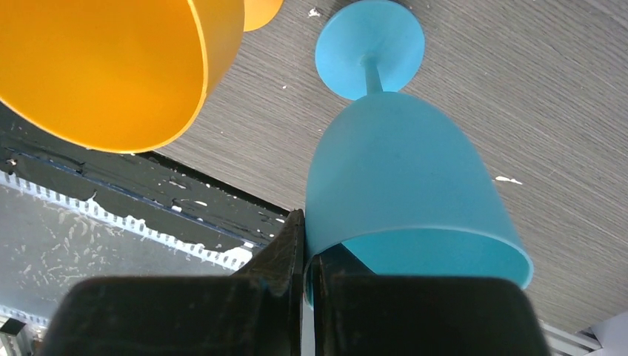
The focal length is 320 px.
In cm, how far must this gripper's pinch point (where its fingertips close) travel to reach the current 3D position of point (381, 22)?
13.5

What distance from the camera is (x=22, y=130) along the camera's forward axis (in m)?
0.324

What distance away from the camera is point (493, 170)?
0.990 ft

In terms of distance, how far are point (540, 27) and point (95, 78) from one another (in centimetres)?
27.6

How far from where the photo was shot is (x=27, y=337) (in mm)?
607

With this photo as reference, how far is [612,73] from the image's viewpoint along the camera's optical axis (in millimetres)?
240

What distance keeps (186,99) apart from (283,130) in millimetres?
169

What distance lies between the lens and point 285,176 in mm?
330

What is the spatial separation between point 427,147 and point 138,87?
12.5cm

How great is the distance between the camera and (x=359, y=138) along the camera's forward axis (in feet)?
0.380

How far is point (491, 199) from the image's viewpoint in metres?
0.099

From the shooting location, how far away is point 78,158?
340 mm

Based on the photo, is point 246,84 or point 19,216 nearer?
point 246,84

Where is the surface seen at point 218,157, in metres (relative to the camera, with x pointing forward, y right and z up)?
(0.323, -0.098, 0.022)

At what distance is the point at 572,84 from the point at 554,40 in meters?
0.042

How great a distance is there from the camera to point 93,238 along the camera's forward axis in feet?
1.366

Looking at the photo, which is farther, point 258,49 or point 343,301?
point 258,49

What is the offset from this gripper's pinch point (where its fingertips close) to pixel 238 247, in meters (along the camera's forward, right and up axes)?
(0.251, -0.094, -0.068)

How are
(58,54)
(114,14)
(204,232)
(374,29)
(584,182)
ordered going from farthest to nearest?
(204,232), (584,182), (374,29), (114,14), (58,54)

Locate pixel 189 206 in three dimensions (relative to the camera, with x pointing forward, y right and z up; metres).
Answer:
(0.368, -0.146, -0.032)

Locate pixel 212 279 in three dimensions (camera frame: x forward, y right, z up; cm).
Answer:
(3.4, -1.1, -1.1)

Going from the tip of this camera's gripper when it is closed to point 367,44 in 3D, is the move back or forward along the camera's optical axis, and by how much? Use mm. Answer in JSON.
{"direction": "forward", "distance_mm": 61}

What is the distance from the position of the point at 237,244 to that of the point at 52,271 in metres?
0.312

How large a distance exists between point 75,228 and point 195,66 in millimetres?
379

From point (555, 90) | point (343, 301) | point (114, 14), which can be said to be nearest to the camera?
point (343, 301)

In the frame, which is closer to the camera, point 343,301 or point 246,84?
point 343,301

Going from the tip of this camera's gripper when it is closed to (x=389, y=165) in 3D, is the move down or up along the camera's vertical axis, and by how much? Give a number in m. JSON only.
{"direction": "up", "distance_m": 0.021}
